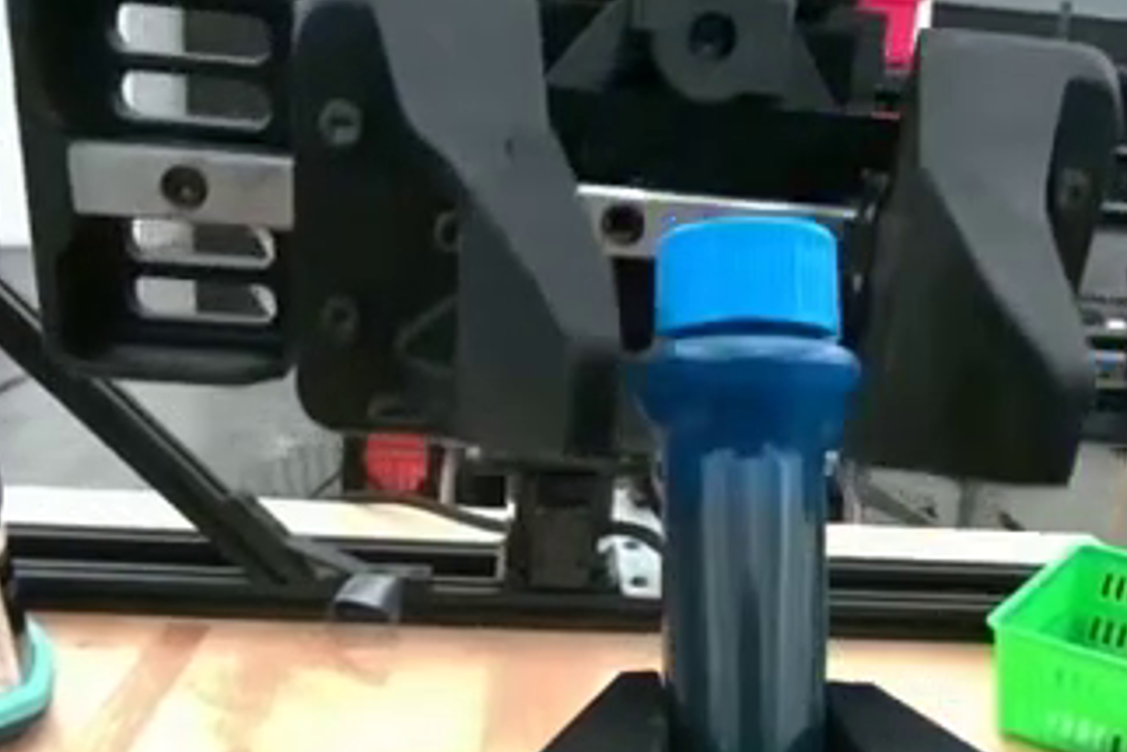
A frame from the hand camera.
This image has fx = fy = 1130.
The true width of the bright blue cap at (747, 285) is 1 cm.
